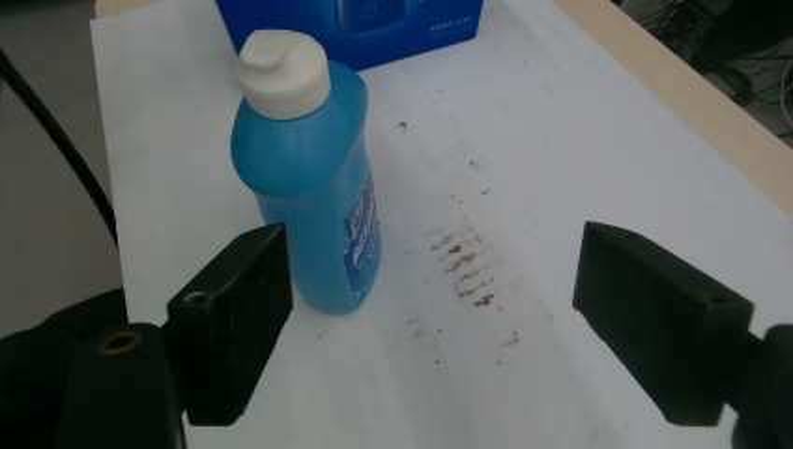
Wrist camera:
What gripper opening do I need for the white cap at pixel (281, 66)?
30 mm.
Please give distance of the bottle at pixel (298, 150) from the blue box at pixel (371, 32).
278 mm.
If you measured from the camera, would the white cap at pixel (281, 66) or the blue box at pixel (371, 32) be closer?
The white cap.
